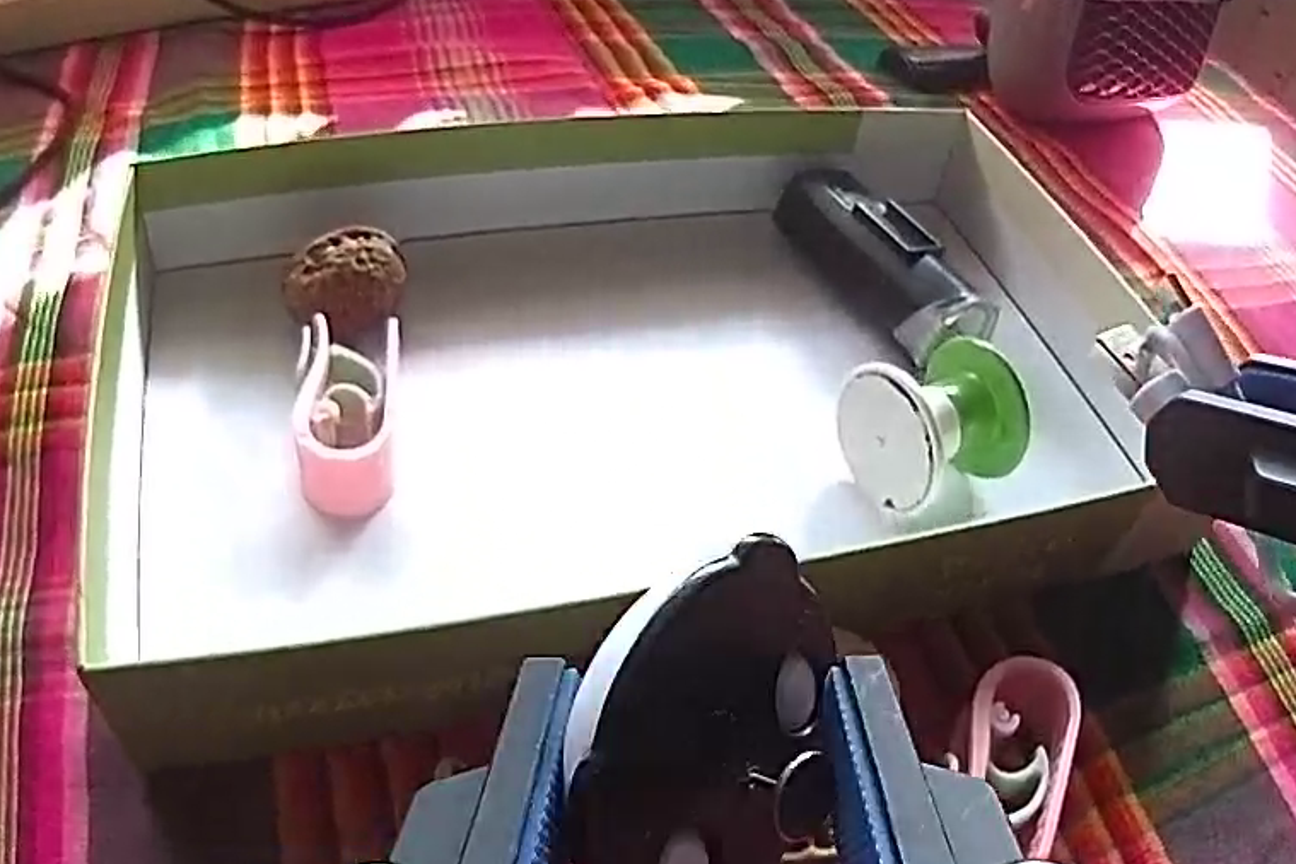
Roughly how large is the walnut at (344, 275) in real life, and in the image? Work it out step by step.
True size ≈ 2.4 cm
Opposite edges: (344, 227), (344, 332)
Size in pixels = 332 - 227 = 105 px
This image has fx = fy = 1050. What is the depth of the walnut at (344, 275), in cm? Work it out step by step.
Depth = focal length * true size / size in pixels = 1050 * 2.4 / 105 = 24.0 cm
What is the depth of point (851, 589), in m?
0.188
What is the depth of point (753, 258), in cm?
28.9
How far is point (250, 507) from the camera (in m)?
0.206
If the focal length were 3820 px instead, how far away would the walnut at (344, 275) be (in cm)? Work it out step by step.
Depth = focal length * true size / size in pixels = 3820 * 2.4 / 105 = 87.3 cm
